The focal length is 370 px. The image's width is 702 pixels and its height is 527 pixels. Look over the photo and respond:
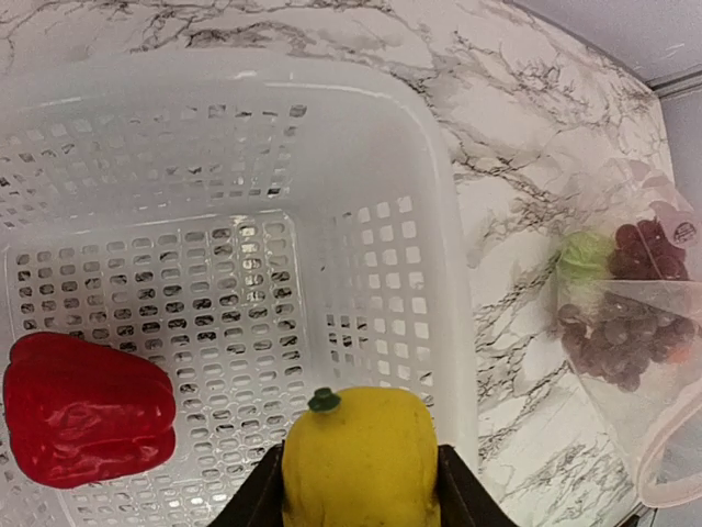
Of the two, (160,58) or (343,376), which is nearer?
(160,58)

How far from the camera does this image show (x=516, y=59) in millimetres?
299

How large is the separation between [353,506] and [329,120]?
0.426ft

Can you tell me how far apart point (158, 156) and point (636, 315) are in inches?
11.90

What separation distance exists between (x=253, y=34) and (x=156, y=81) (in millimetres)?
150

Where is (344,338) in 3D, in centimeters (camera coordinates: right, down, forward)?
(-0.7, 3.6, 19.3)

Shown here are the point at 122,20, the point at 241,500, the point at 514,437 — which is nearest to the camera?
the point at 241,500

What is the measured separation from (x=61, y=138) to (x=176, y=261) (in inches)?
4.00

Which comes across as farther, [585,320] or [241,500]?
[585,320]

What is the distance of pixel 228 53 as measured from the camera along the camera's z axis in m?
0.106

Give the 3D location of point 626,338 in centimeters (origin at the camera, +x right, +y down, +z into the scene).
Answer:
(19.7, 4.9, 21.9)

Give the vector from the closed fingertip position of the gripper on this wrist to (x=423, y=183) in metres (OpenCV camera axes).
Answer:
(0.024, -0.086, 0.043)

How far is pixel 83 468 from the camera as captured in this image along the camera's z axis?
0.116 meters

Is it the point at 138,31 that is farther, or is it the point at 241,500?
the point at 138,31

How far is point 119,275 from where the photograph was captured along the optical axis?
0.597 feet

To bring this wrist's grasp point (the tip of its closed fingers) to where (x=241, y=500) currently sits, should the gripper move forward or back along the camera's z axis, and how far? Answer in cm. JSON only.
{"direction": "back", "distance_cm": 2.8}

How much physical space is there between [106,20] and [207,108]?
17.3 cm

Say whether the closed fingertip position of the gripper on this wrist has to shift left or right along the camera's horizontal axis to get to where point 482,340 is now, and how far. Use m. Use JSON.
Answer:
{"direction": "right", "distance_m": 0.095}

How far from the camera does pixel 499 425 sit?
282mm

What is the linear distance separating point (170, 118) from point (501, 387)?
0.293 metres

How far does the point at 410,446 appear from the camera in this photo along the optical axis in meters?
0.074

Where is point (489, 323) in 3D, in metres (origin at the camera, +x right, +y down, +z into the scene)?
(0.103, 0.041, 0.276)

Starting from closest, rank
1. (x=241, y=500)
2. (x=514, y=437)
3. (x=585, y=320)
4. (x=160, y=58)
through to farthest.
(x=241, y=500), (x=160, y=58), (x=585, y=320), (x=514, y=437)

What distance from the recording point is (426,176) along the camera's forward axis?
0.135m

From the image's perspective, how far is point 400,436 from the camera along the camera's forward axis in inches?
2.92

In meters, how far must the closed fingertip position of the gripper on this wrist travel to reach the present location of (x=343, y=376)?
0.108

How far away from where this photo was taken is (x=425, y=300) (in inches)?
5.54
